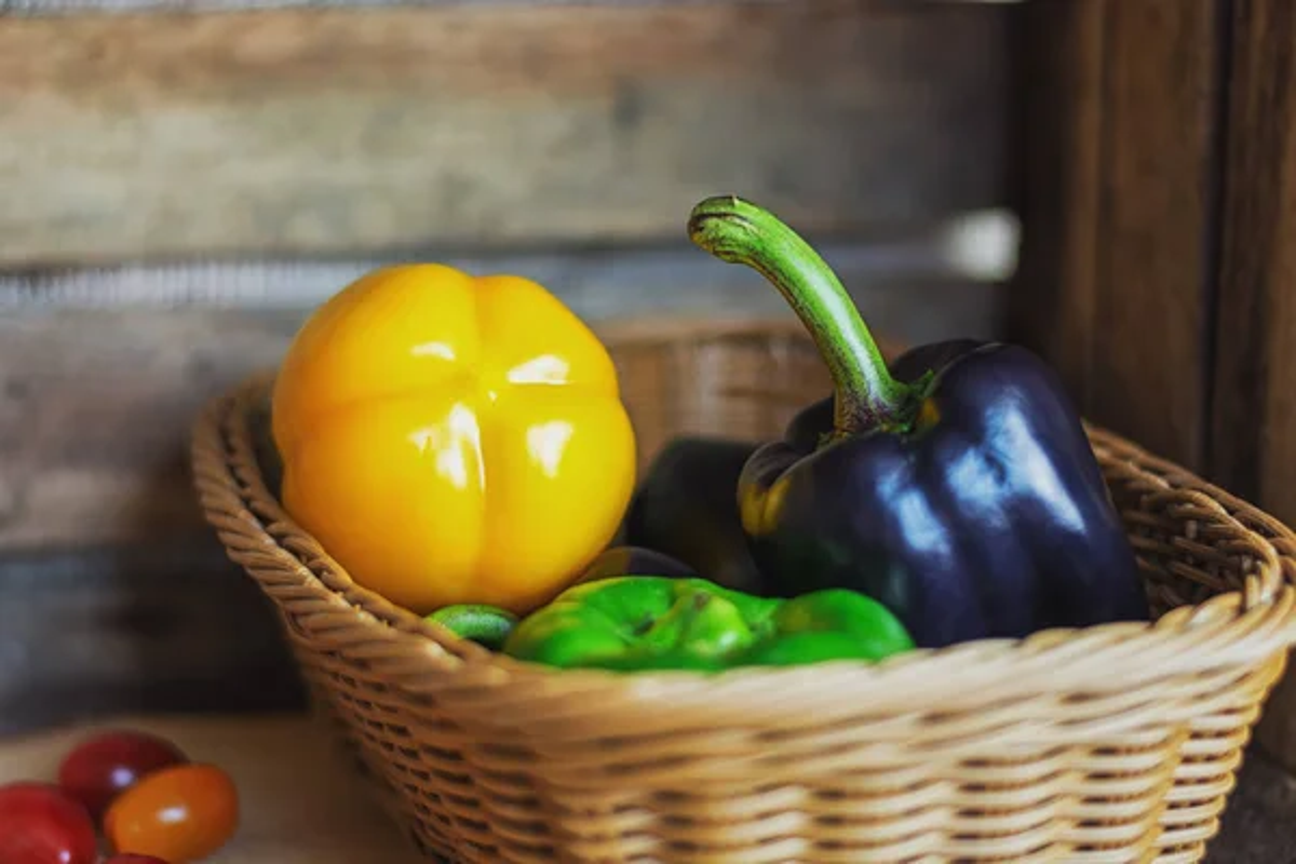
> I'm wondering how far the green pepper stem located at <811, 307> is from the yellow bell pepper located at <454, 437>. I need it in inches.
3.3 in
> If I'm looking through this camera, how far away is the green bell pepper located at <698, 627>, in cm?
45.4 cm
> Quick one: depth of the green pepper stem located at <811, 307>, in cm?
50.5 cm
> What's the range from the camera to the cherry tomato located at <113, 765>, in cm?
55.5 cm
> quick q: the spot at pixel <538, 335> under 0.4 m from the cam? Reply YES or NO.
NO
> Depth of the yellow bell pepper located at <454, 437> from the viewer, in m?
0.506 m
